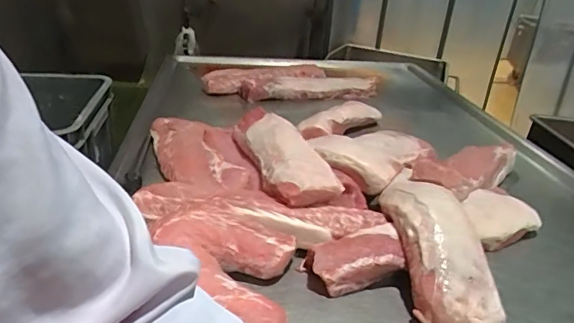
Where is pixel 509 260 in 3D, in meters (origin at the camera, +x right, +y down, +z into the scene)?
(0.437, 0.194, 0.901)

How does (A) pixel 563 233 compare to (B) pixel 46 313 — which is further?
(A) pixel 563 233

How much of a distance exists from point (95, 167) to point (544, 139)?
2012mm

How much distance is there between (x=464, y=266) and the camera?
2.334 feet

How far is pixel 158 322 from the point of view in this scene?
11.57 inches

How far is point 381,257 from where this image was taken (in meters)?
0.748

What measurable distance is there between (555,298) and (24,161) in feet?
2.905

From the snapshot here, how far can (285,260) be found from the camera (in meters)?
0.773

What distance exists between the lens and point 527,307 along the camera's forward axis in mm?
777

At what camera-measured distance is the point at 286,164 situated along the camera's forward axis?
88.8 cm

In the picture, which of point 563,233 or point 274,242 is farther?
point 563,233

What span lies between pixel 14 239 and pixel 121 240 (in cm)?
6.9

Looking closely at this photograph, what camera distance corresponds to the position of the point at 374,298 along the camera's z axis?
75.7cm

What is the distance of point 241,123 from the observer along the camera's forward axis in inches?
44.92

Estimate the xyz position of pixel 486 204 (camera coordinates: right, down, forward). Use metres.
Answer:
(0.411, 0.090, 0.946)

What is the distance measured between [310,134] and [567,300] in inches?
24.55

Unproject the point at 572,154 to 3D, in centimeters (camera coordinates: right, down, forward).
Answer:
(111.9, -2.6, 179.6)

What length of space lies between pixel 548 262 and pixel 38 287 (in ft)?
3.116

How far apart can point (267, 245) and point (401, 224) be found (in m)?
0.233

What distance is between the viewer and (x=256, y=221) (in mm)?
787

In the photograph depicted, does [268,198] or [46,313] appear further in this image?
[268,198]

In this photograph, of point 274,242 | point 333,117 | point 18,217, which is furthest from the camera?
point 333,117

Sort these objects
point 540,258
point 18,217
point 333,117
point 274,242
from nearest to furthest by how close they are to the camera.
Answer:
point 18,217 → point 274,242 → point 540,258 → point 333,117
